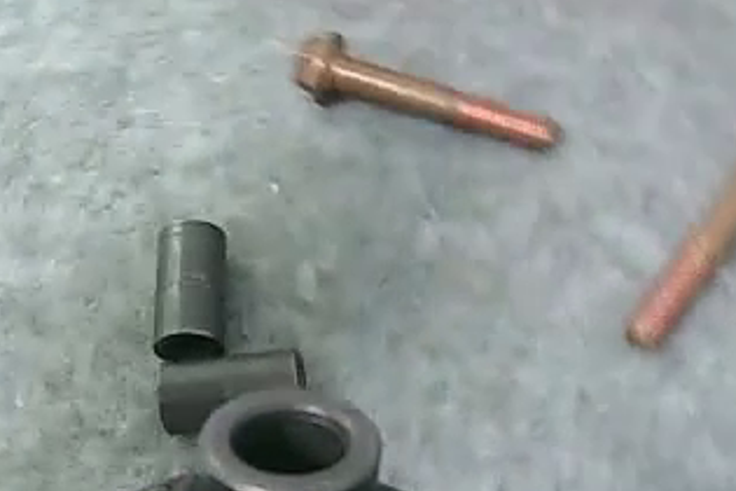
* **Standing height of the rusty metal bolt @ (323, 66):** 0.6 in
